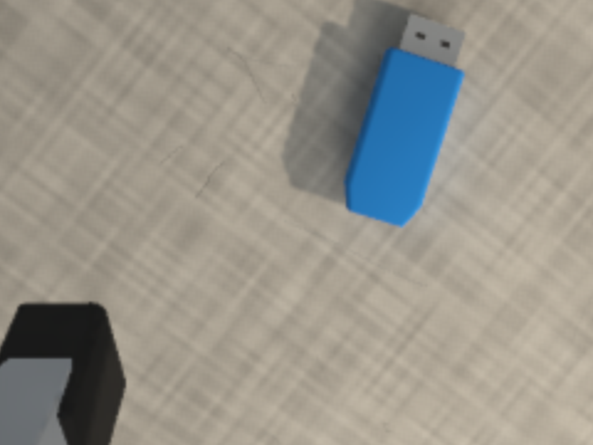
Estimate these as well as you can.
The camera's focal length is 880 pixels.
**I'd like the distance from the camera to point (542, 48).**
211 millimetres

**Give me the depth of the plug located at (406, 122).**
205 millimetres

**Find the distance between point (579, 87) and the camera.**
213 millimetres

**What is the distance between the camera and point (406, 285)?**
221 millimetres

